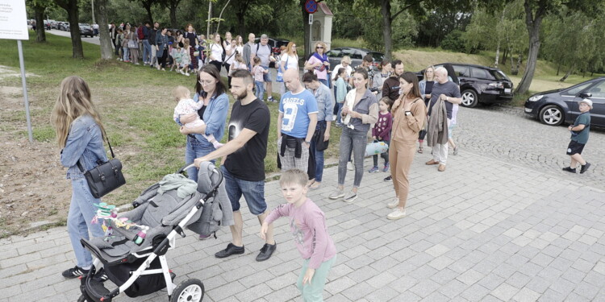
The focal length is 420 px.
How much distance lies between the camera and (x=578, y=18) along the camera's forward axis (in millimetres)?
32812

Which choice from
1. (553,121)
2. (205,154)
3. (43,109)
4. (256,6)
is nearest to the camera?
(205,154)

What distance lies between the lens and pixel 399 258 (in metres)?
4.70

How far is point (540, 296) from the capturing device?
409cm

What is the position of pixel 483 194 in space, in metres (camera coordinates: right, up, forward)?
(2.98, -0.72, 6.83)

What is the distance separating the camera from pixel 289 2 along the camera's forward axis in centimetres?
3309

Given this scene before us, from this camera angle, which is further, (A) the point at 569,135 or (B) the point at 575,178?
(A) the point at 569,135

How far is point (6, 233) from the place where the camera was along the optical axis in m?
4.80

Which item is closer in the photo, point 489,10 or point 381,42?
point 489,10

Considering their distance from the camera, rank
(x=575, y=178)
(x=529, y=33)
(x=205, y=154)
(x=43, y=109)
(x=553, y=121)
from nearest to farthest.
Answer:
(x=205, y=154)
(x=575, y=178)
(x=43, y=109)
(x=553, y=121)
(x=529, y=33)

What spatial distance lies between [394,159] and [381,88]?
3.91 meters

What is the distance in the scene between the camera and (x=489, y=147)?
391 inches

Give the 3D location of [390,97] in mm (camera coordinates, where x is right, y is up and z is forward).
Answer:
(1677, 1026, 7887)

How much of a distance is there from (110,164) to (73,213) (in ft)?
1.96

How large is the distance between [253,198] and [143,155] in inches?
161

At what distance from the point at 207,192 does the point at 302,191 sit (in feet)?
3.09

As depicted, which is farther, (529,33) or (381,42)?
(381,42)

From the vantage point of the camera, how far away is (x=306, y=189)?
323 cm

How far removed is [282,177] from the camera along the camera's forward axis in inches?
124

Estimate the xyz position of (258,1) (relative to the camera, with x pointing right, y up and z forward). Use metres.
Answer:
(-3.68, 12.57, 34.78)

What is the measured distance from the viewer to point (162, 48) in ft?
60.1

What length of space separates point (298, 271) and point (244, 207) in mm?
1809

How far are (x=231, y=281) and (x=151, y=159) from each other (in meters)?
4.04
